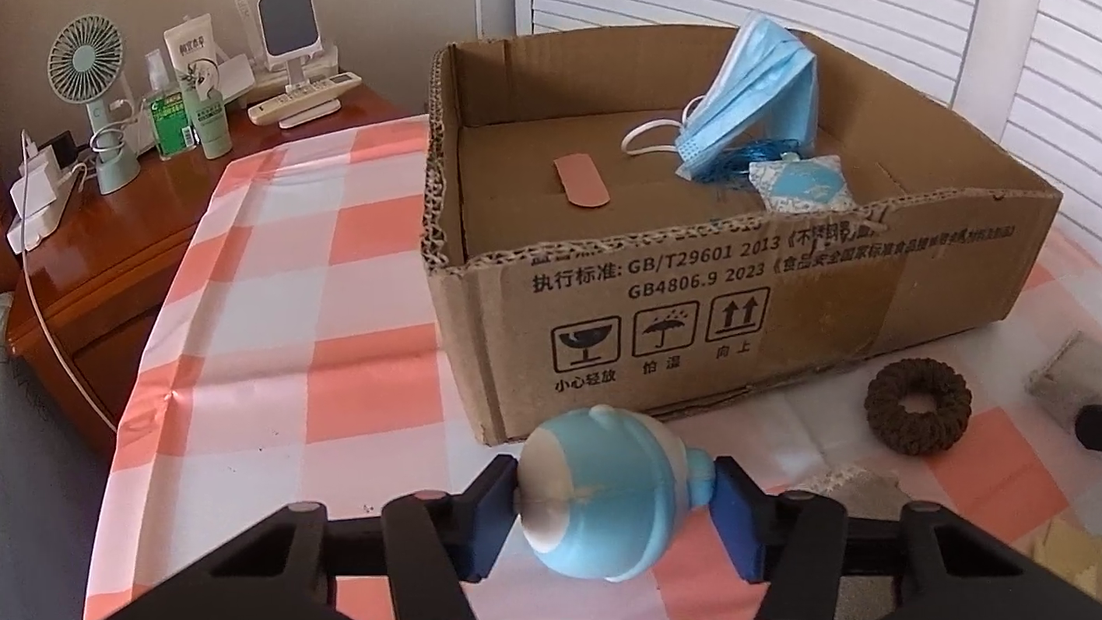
If the soft light-blue round toy is towed to the right on screen, is it being pulled toward the small blue sachet at (802, 186)? Format: JSON
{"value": "yes"}

From the camera's view, would pushing the plaster on its left side make it slide toward the small blue sachet at (802, 186)? Format: JSON
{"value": "yes"}

